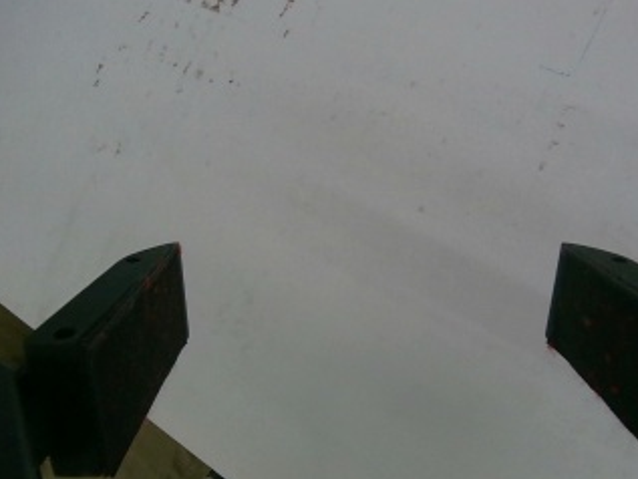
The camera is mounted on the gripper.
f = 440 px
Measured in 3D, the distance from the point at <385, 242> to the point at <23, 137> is 27.7 cm.
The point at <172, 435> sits 24.7 cm from the camera.
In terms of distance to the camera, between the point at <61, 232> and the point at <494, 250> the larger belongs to the point at <61, 232>.
